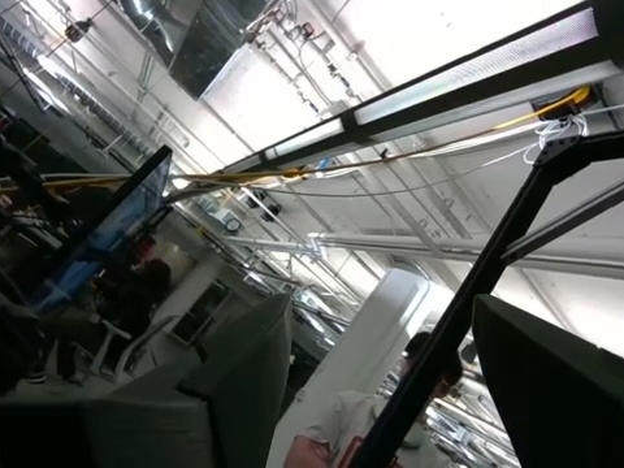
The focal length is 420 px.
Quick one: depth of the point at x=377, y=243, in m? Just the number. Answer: 4.073
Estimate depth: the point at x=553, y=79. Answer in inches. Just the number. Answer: 42.9
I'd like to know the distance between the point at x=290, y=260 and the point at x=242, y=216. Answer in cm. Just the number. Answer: 80.6
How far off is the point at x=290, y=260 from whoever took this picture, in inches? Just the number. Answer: 210.5
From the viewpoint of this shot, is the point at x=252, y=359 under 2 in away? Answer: No
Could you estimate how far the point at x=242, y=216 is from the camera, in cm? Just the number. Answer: 520.6
